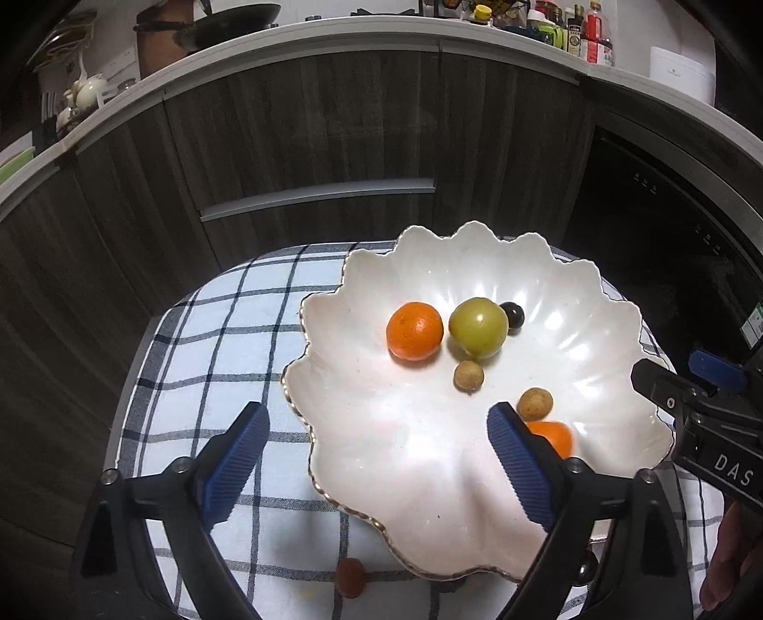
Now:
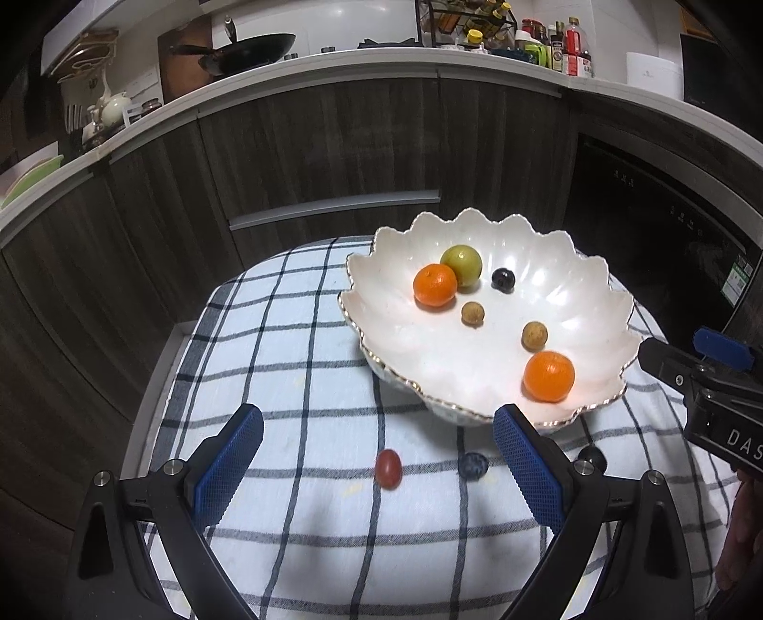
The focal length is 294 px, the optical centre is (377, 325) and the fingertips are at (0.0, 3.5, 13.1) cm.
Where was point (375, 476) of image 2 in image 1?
[336, 583]
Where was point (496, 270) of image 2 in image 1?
[502, 304]
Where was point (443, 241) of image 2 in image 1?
[437, 266]
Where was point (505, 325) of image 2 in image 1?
[505, 389]
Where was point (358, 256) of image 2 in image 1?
[318, 298]
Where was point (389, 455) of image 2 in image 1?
[351, 565]
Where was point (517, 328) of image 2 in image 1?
[516, 394]
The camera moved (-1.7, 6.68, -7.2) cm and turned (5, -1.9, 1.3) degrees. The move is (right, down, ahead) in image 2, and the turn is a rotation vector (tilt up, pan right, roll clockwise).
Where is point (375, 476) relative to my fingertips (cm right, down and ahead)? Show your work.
Match in image 1: (336, 583)
Lens distortion: too large to triangulate
Estimated depth ≈ 18.5 cm
Right of the camera ≈ -0.1 cm
Down from the camera ≈ 10.5 cm
Offset = (right, down, depth) − fingertips = (-0.1, 10.5, 18.5) − (0.0, 3.5, 13.1) = (-0.1, 7.0, 5.4) cm
Between the fingers? no
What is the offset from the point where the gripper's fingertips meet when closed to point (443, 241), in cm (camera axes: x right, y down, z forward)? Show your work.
Match in image 1: (437, 266)
Lens distortion: small
Corrected for the turn = (437, 266) rotated by (-5, 1.9, -1.3) degrees = (445, 291)
Shift in y = 291 − 241 = 50 px
Pixels from centre = 291 − 325 = -34 px
Depth = (focal length × move down − pixels from centre × move ahead) ÷ shift = (294 × 6.68 − (-34) × (-7.2)) ÷ 50 = (1963.92 − 244.8) ÷ 50 = 1719.12 ÷ 50 = 34.4 cm
Right of the camera ≈ 8.1 cm
Down from the camera ≈ -10.3 cm
Offset = (right, down, depth) − fingertips = (8.1, -10.3, 34.4) − (0.0, 3.5, 13.1) = (8.1, -13.8, 21.3) cm
Between the fingers? no
